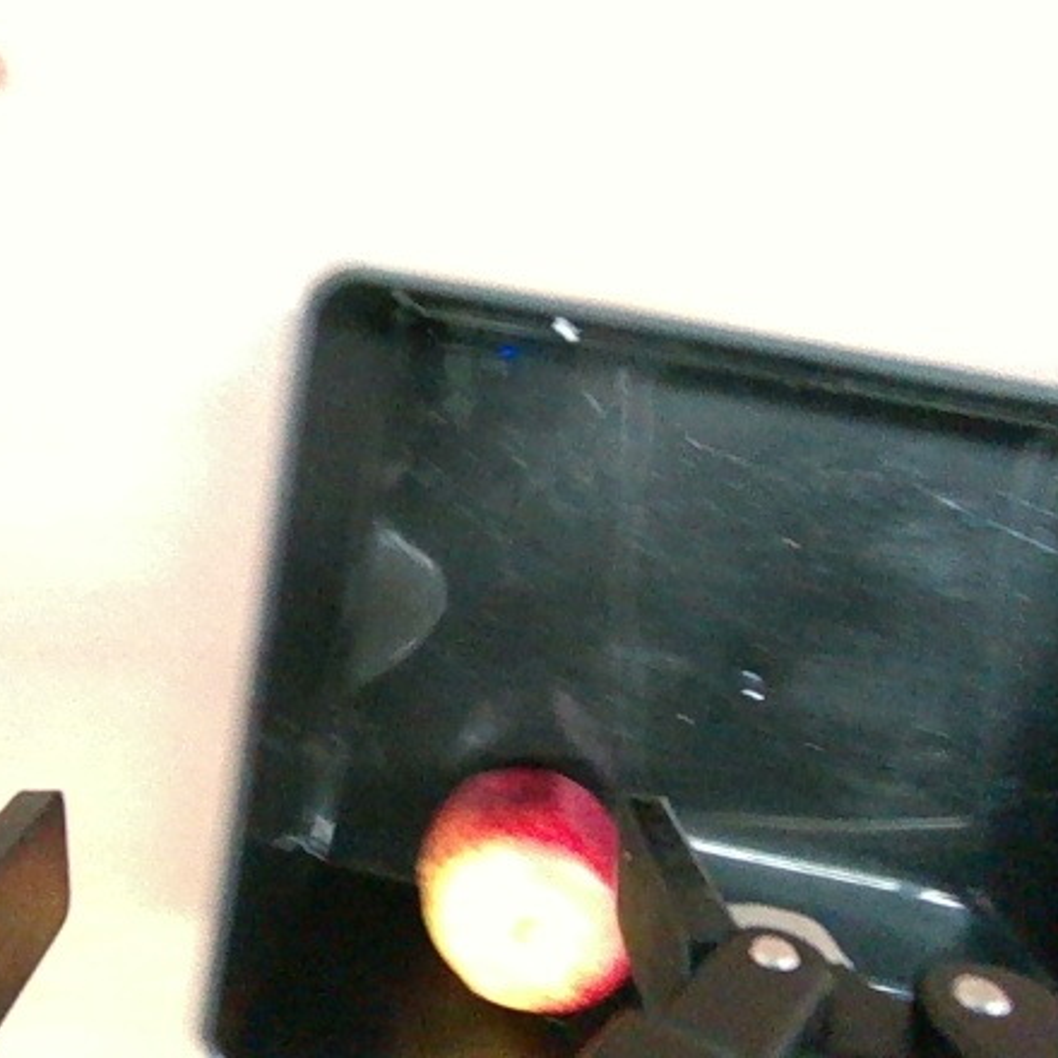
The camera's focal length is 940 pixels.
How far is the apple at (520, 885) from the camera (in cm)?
29.9
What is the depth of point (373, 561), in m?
0.343
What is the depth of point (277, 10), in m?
0.314
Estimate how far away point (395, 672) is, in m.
0.350
